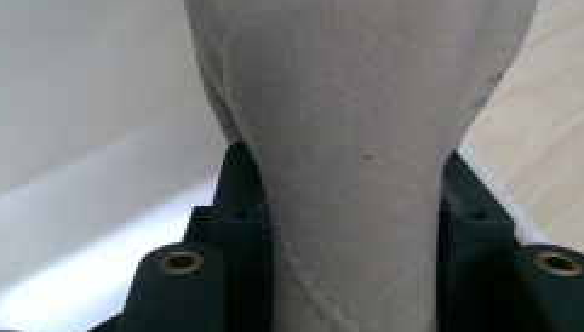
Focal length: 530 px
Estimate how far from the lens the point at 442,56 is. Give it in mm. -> 84 mm.
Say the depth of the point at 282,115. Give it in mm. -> Looks like 85 mm.
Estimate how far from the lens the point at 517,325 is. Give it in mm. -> Looks like 69 mm.
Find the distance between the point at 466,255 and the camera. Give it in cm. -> It's roughly 7.9 cm from the lens.
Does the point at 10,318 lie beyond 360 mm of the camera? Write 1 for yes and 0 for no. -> 0
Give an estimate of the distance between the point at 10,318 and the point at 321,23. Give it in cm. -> About 24.6 cm apart.
